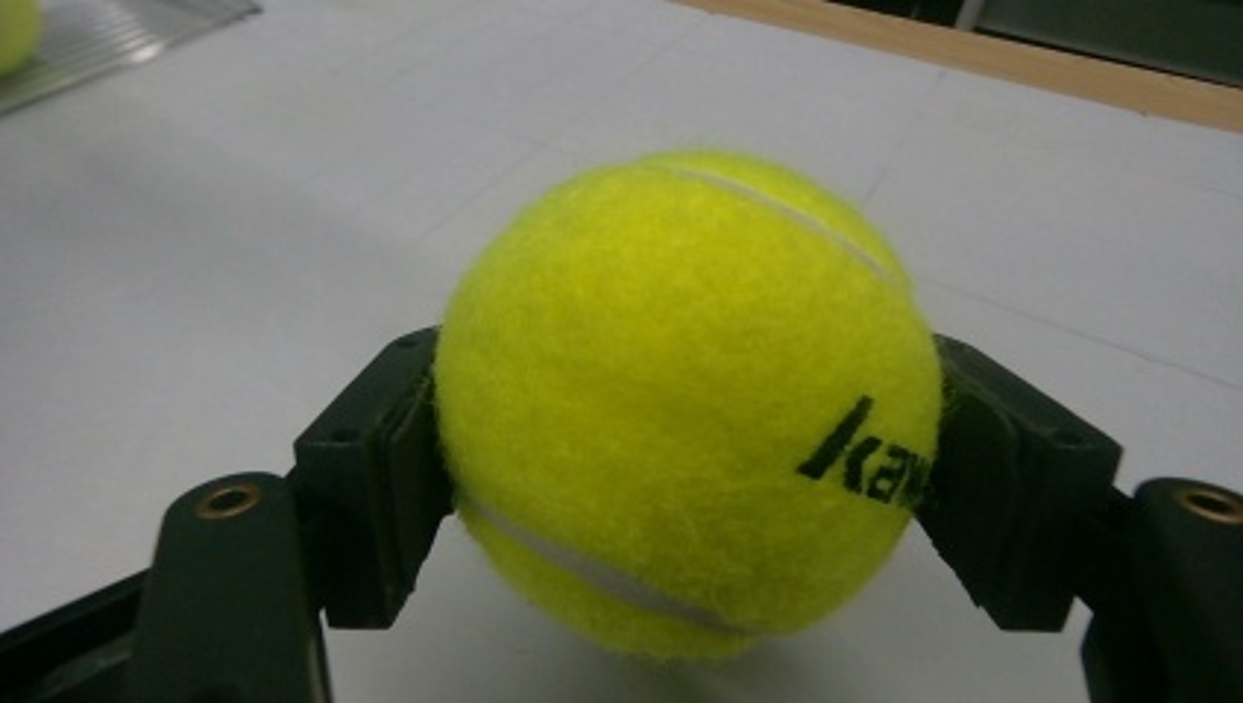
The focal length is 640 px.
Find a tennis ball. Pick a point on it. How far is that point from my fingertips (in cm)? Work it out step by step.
Where the fingertips would meet: at (670, 388), depth ≈ 11.2 cm
Tennis ball: at (687, 373), depth ≈ 5.0 cm
Forward = object depth − fingertip depth = 5.0 − 11.2 = -6.2 cm
Right of the fingertips ≈ -0.4 cm
Down from the fingertips ≈ -0.5 cm
Straight-line distance = √(forward² + right² + down²) = √((-6.2)² + (-0.4)² + (-0.5)²) = 6.2 cm
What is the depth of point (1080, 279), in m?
0.196
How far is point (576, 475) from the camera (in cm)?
5.3
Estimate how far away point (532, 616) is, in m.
0.132
